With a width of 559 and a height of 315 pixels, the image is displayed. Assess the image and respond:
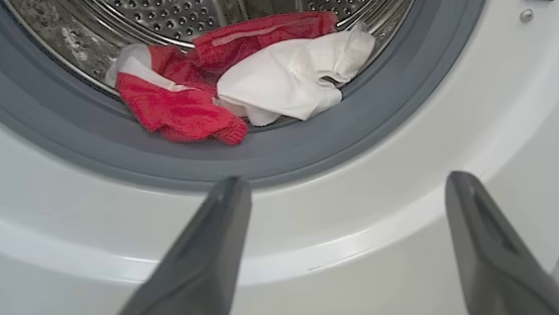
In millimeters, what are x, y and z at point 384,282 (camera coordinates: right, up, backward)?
(86, -101, -400)

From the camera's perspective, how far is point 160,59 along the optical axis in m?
0.407

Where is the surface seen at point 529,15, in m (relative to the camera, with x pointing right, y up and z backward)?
(0.153, 0.086, -0.275)

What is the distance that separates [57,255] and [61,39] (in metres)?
0.151

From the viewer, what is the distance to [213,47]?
40.7 cm

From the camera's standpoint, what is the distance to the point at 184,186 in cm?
35.4

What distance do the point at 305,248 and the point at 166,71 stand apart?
178 millimetres

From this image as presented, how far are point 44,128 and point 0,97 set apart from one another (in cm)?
2.9

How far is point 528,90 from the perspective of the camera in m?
0.305

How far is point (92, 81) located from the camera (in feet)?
1.232

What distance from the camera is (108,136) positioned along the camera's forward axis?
13.20 inches

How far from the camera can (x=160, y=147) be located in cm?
35.5

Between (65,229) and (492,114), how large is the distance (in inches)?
11.95

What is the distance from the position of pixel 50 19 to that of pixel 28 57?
46 millimetres

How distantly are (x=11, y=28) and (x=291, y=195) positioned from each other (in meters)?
0.210

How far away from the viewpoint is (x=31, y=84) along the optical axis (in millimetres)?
315

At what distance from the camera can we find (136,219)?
367mm

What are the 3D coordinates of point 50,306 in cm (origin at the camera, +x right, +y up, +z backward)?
(-16.1, -10.6, -39.2)
